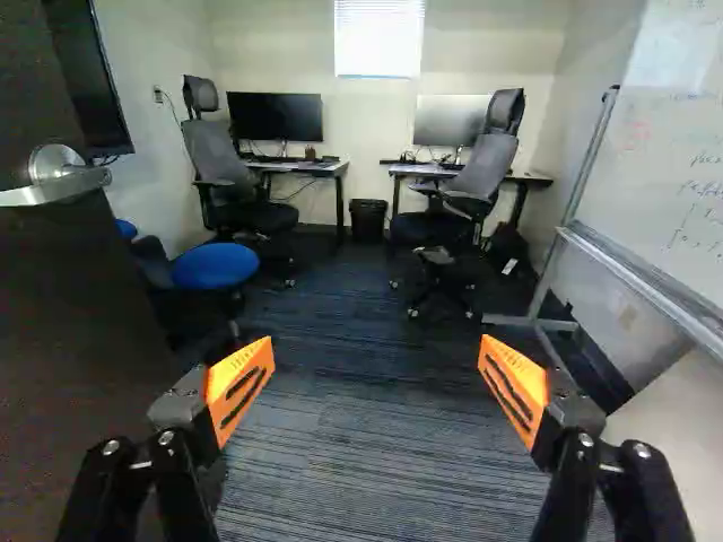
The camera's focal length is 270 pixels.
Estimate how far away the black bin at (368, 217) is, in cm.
260.2
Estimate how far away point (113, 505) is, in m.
0.09
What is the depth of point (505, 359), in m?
0.14
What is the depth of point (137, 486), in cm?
10.2
